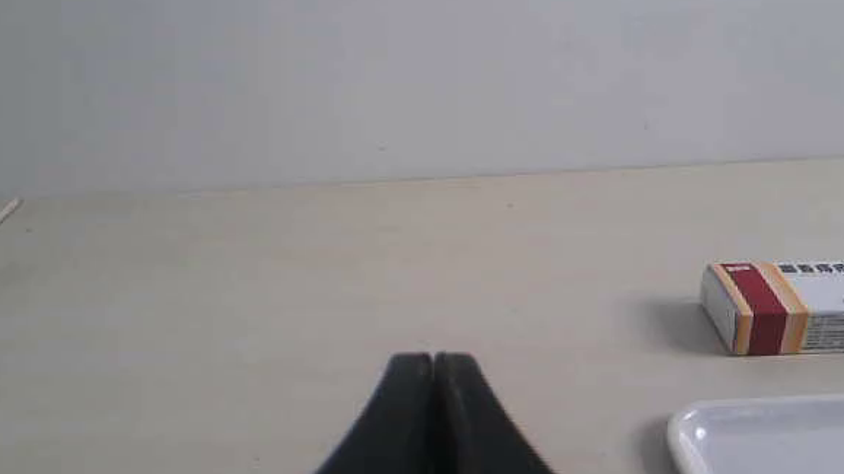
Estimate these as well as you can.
(1) is the medicine box near <802, 307> left of the jaws
Solution: No.
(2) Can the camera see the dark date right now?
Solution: No.
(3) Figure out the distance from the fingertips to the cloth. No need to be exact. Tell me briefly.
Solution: I can't find the cloth in this picture.
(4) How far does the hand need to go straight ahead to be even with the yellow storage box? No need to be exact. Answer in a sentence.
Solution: No yellow storage box in view, so I can't say.
